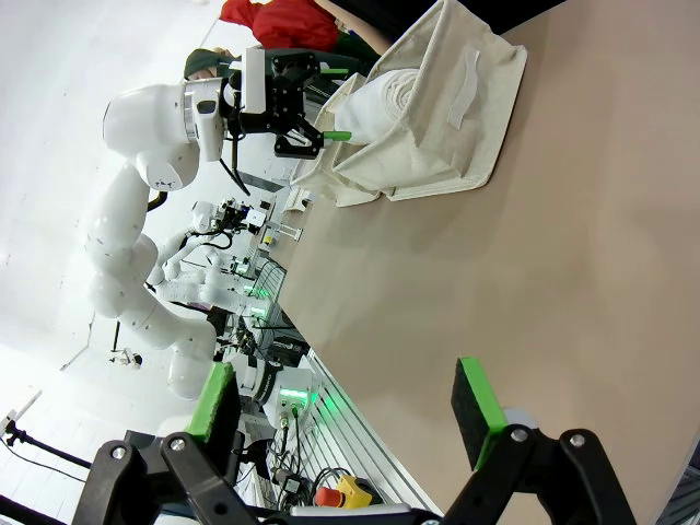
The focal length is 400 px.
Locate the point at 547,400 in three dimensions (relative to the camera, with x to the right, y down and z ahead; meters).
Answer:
(0.150, 0.099, 0.265)

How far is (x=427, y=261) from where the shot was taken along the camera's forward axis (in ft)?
1.65

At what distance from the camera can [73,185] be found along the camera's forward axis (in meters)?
3.75

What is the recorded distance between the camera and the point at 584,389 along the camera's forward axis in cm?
23.9

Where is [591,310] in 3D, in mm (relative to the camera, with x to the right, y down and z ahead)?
(180, 30, 258)

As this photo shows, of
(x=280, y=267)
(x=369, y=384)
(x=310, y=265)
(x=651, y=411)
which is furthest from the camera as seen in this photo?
(x=280, y=267)

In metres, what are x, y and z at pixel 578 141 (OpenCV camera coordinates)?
(0.214, -0.121, 0.317)

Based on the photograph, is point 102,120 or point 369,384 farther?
point 102,120

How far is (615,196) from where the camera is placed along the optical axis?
0.26m

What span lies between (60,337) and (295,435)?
4.33m

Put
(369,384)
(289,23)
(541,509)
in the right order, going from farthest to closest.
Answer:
1. (289,23)
2. (369,384)
3. (541,509)

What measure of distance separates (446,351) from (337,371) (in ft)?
0.89

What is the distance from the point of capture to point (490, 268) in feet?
1.26

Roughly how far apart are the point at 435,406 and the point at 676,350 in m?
0.25

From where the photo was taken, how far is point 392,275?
579mm

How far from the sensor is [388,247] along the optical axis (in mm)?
623

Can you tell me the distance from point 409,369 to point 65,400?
446.7cm

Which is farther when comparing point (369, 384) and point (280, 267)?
point (280, 267)

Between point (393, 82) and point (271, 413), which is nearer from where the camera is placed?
point (393, 82)

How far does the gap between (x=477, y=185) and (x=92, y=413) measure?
4.45 meters

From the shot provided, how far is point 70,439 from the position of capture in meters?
2.86

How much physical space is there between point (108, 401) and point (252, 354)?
110.80 inches

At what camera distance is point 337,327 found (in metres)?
0.70
